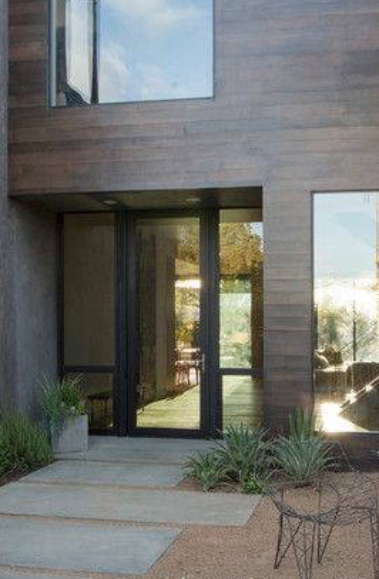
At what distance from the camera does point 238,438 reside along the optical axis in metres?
6.51

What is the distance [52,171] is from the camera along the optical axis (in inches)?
298

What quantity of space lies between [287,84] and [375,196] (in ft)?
4.12

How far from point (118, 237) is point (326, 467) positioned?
10.7ft

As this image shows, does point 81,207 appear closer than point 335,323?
No

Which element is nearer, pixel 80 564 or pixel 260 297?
pixel 80 564

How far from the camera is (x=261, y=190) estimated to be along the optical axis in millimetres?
7206

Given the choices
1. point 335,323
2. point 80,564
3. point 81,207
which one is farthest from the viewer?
point 81,207

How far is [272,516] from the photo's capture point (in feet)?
18.1

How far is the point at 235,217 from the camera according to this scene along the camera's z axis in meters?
7.95

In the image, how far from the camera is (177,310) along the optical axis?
321 inches

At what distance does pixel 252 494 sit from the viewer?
6089 mm

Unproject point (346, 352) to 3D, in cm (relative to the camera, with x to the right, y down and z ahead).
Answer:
(137, 54, 680)

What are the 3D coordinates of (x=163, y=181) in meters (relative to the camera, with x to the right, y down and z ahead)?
(-0.23, -0.99, 7.19)

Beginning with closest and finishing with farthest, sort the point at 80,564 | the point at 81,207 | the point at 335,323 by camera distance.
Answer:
1. the point at 80,564
2. the point at 335,323
3. the point at 81,207

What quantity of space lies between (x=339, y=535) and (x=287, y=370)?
2.11 metres

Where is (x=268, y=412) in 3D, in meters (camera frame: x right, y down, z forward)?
(0.71, 1.07, 7.02)

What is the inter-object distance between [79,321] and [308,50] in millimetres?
3751

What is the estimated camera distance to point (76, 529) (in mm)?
5344

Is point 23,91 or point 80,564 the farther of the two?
point 23,91

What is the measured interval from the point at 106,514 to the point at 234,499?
0.93 m

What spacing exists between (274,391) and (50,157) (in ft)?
9.96

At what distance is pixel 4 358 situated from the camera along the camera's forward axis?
766cm
